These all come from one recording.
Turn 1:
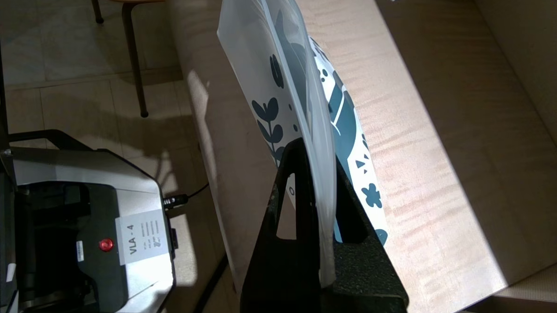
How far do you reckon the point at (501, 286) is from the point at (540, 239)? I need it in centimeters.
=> 7.0 cm
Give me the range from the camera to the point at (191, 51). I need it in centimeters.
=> 27.2 cm
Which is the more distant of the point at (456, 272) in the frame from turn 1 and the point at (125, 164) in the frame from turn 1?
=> the point at (125, 164) in the frame from turn 1
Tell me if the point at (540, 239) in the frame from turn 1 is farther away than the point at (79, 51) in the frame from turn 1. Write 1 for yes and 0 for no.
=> 0
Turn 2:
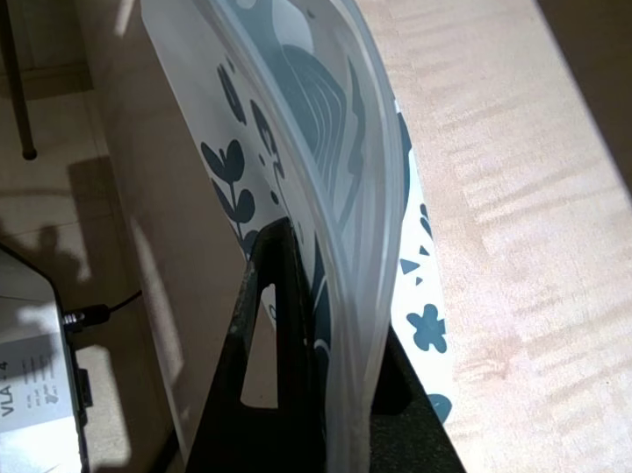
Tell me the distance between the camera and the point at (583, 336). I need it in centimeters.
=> 23.7 cm
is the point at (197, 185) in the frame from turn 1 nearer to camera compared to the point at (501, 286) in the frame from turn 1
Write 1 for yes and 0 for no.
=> 0
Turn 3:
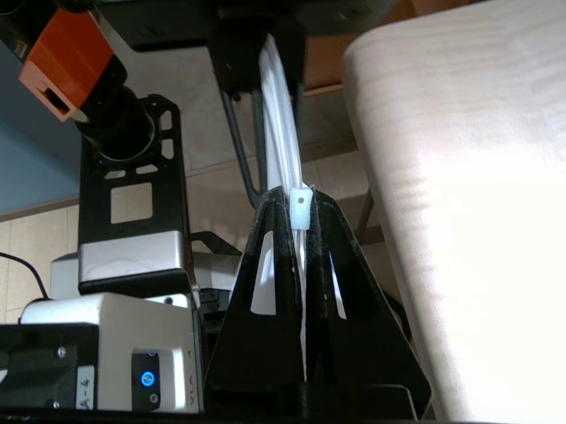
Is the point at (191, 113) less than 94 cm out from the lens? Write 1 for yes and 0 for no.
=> 0
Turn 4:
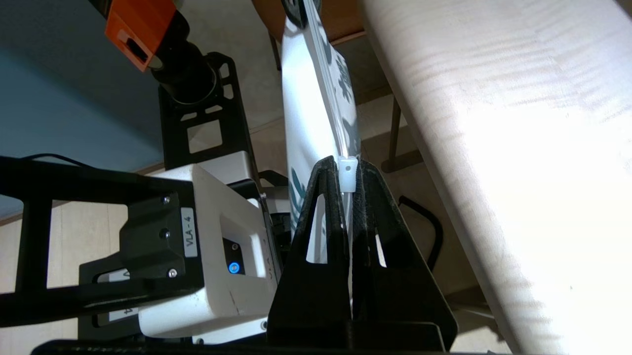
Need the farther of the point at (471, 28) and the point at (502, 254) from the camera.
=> the point at (471, 28)
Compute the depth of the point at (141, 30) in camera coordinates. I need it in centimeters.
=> 41.1 cm
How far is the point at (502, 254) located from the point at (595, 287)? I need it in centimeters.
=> 6.4 cm
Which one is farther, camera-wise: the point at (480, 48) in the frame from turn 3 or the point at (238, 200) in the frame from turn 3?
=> the point at (238, 200) in the frame from turn 3
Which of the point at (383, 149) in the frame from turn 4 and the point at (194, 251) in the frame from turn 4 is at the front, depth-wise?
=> the point at (194, 251) in the frame from turn 4
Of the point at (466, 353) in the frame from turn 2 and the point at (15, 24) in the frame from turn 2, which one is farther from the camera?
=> the point at (15, 24) in the frame from turn 2
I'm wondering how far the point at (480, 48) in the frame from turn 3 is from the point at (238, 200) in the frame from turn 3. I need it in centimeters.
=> 90.3 cm
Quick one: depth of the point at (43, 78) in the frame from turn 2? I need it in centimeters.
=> 102.5 cm
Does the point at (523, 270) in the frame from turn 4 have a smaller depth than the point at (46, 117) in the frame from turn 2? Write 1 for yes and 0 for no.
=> 1
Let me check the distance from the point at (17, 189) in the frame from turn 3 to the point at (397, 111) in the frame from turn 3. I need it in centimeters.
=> 116.5 cm
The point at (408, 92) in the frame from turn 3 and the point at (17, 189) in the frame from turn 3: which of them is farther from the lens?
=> the point at (17, 189) in the frame from turn 3
